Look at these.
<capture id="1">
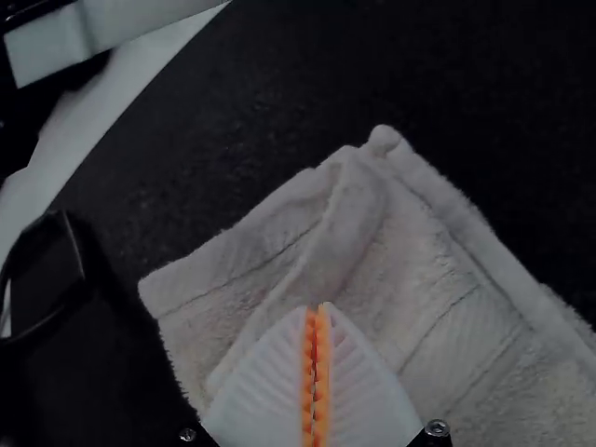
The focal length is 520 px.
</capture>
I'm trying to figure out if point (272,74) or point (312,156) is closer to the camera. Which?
point (312,156)
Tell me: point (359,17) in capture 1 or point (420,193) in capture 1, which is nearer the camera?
point (420,193) in capture 1
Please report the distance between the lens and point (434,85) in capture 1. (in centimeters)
22
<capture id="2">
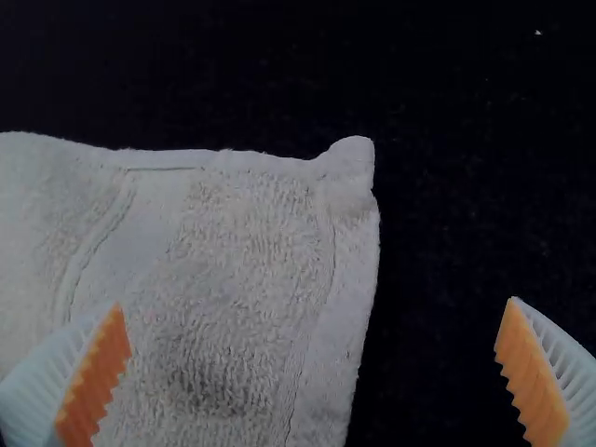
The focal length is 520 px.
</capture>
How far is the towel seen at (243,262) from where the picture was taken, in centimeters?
14
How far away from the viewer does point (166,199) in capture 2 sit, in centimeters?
16
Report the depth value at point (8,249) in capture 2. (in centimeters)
15
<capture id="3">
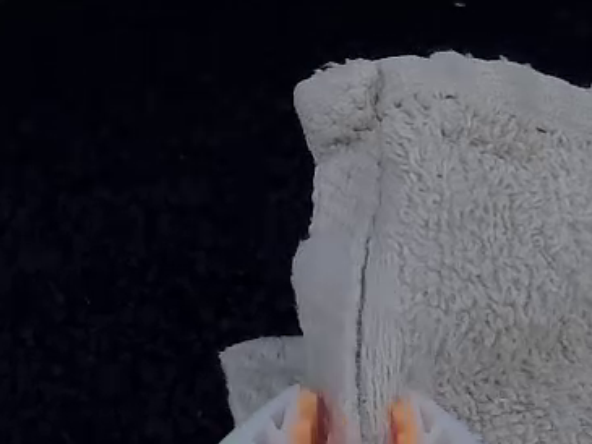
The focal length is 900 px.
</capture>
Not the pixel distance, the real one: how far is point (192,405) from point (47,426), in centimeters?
3
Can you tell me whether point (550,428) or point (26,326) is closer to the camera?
point (550,428)
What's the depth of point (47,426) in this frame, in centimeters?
17
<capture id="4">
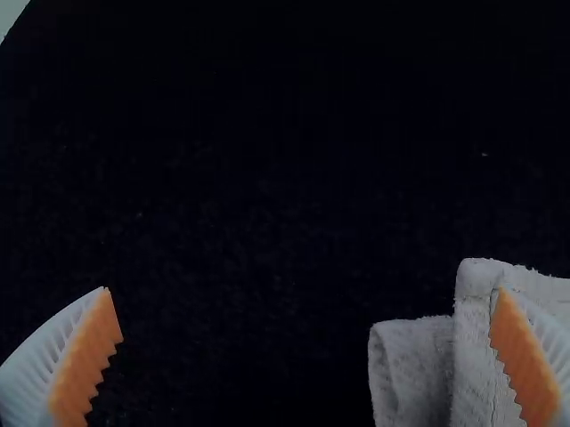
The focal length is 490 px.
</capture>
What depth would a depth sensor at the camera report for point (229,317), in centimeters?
19
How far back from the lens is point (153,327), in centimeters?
18
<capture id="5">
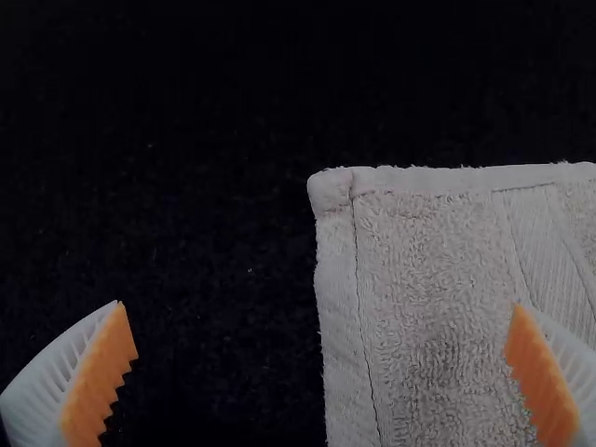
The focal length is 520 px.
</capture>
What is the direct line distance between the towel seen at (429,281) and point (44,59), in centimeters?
19
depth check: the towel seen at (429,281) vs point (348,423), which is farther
towel seen at (429,281)
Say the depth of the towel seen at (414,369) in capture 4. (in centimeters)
16
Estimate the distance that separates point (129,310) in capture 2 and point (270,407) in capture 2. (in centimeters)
5
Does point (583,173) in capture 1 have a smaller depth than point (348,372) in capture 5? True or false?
False.
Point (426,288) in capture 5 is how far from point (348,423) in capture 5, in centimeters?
4
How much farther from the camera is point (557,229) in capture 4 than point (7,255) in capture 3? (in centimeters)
3
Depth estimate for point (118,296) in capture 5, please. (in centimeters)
14
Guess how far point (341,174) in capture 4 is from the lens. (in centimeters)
23
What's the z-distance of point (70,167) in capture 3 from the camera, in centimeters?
20
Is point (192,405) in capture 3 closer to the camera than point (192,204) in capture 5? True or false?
False.
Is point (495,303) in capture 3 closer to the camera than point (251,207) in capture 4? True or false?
True.
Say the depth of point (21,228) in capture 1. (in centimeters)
52
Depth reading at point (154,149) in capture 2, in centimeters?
17
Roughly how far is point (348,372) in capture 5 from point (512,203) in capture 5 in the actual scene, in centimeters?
8
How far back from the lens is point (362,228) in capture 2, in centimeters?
13
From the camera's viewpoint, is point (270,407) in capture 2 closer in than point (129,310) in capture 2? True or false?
True.
